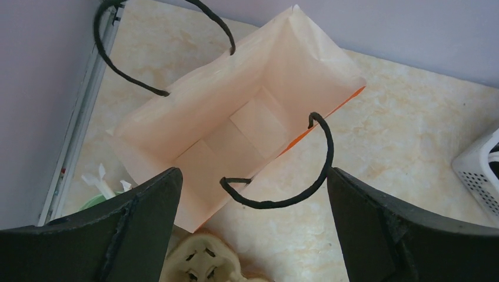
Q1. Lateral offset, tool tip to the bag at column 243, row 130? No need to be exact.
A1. 2 cm left, more or less.

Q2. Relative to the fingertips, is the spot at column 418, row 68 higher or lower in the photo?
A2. In the photo, the spot at column 418, row 68 appears higher than the fingertips.

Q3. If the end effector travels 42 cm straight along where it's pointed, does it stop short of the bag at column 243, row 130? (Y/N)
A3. N

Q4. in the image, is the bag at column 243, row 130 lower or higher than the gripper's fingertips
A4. In the image, the bag at column 243, row 130 appears higher than the gripper's fingertips.

